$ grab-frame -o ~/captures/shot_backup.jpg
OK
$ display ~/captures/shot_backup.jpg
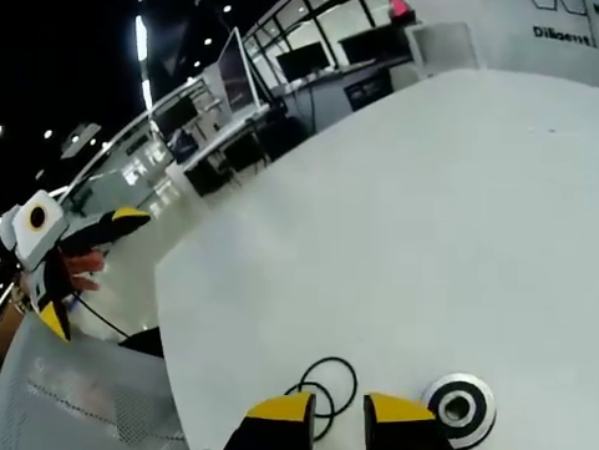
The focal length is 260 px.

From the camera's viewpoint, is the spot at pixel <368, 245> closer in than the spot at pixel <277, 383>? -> nope
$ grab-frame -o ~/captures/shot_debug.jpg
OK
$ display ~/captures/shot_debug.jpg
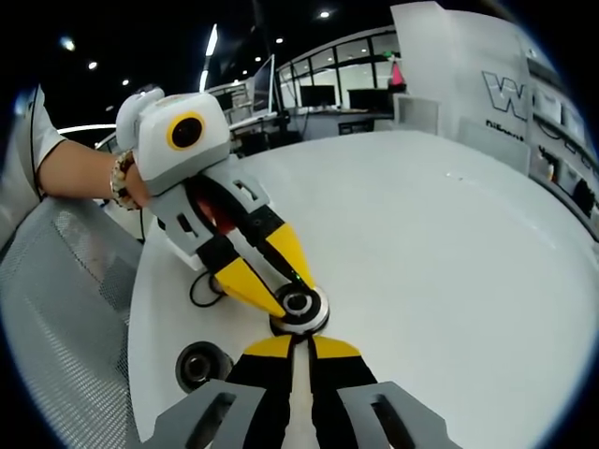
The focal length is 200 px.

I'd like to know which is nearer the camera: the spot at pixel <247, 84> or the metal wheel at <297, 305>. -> metal wheel at <297, 305>
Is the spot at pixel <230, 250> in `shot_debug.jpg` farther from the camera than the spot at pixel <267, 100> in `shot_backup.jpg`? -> nope
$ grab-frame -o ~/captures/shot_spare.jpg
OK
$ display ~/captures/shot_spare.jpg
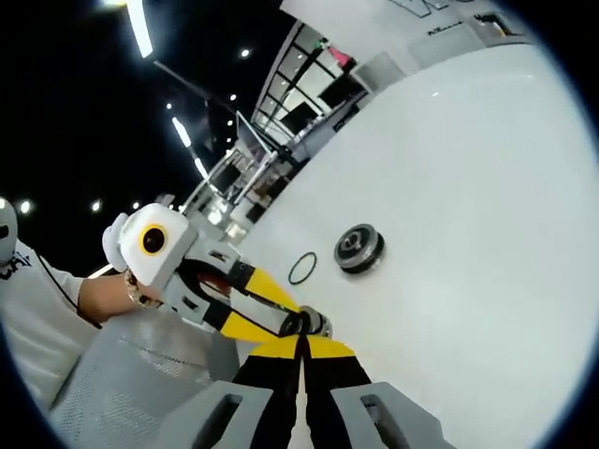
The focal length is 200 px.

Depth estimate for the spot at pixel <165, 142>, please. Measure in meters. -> 2.652
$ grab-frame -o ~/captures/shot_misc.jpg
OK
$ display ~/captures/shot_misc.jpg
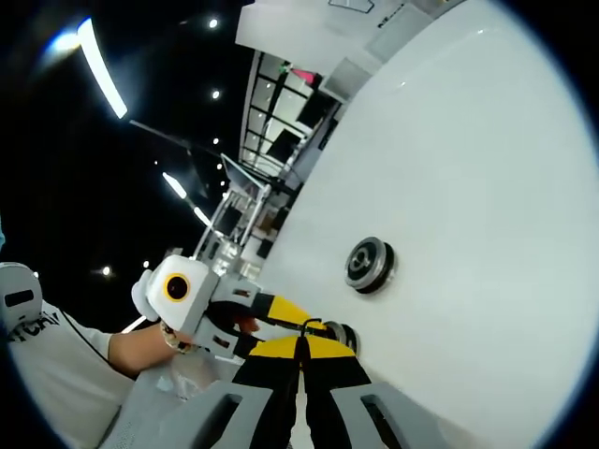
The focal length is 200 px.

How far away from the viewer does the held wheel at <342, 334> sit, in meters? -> 0.123
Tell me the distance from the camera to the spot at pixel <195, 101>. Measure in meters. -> 2.303
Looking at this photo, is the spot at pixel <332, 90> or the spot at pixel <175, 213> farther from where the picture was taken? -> spot at pixel <175, 213>
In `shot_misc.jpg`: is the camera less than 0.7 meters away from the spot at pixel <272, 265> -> yep
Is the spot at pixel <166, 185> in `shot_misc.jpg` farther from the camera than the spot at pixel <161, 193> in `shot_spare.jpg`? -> nope
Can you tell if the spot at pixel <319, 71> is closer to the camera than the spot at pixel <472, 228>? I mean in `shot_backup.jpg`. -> nope
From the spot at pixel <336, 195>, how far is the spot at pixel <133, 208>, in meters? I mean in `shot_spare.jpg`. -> 4.562
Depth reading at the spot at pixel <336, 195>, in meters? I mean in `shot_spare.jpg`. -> 0.299
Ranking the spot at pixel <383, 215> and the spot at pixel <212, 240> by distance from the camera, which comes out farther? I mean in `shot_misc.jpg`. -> spot at pixel <212, 240>
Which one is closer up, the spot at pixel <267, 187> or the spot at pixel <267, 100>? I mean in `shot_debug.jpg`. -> spot at pixel <267, 187>
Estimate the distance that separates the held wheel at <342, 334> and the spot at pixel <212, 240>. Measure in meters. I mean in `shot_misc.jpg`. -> 5.683
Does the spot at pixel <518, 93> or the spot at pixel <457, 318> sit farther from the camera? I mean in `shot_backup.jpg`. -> spot at pixel <518, 93>
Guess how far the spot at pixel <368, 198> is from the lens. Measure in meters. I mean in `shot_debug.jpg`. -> 0.265
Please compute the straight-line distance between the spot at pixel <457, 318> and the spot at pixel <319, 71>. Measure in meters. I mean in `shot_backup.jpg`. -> 2.798
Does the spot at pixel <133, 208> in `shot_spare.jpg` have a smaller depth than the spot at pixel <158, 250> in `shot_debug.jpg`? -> nope
